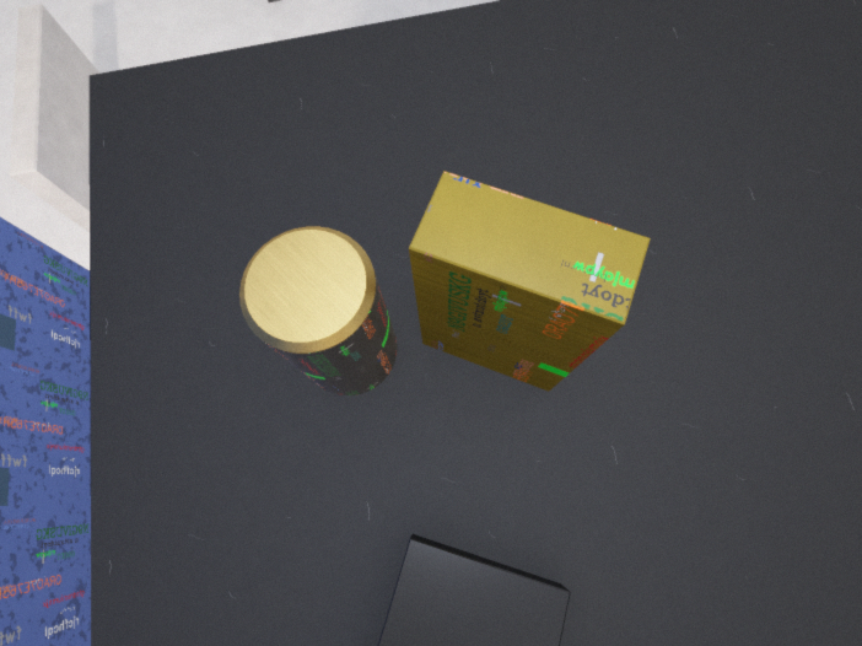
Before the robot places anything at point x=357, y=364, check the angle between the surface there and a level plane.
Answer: 90 deg
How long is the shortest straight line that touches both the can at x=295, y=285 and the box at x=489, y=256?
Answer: 0.7 inches
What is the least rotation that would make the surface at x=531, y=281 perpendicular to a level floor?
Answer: 89 deg
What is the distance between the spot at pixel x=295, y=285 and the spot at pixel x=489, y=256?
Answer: 3.7 inches
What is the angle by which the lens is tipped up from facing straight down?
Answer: 18 deg
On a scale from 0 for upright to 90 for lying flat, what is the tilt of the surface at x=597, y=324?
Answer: 0 deg
